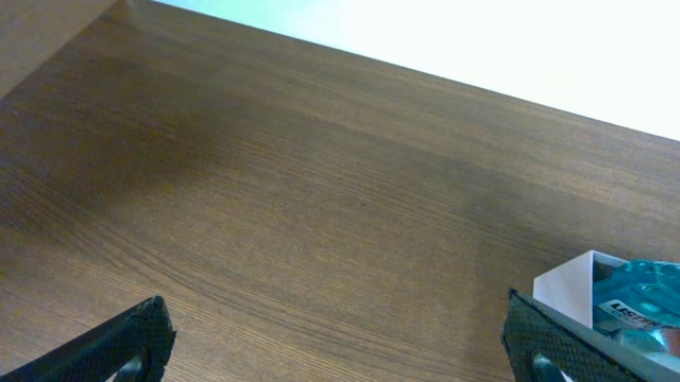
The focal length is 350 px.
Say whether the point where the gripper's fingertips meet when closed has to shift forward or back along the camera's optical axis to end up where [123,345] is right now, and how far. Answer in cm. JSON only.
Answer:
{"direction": "back", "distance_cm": 2.0}

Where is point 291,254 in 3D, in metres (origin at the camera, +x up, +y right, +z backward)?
(-0.069, -0.055, -0.384)

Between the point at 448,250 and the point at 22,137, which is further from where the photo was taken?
the point at 22,137

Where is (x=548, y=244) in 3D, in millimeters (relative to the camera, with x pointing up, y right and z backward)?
(-62, 243, -401)

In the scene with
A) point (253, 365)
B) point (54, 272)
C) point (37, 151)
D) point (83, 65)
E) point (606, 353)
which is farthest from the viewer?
point (83, 65)

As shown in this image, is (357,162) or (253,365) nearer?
(253,365)

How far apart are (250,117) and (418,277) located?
1.008 ft

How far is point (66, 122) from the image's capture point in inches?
18.28

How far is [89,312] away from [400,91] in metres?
0.47

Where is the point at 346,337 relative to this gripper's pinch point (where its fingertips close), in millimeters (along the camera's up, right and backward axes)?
(-112, 7, -247)

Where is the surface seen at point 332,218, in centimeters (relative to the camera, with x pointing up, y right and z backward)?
(-3.1, -1.0, -40.8)

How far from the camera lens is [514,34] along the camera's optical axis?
44.4 cm

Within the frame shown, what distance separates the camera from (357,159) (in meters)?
0.45

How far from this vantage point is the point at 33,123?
0.46 metres

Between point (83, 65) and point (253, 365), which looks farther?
point (83, 65)

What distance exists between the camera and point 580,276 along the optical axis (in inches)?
11.85

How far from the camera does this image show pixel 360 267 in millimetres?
379

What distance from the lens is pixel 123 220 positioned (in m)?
0.40

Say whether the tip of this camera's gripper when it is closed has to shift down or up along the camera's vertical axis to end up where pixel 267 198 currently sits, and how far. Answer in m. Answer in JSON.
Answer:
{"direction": "up", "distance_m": 0.025}

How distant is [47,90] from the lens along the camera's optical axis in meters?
0.49

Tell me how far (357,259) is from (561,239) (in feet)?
0.80

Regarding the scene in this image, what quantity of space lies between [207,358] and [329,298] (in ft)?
0.43

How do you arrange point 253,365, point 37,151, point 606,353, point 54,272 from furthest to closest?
1. point 37,151
2. point 54,272
3. point 253,365
4. point 606,353

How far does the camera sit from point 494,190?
0.44 meters

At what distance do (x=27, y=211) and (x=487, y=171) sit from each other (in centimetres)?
56.1

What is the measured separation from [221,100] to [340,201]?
0.23 m

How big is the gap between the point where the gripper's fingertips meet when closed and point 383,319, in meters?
0.28
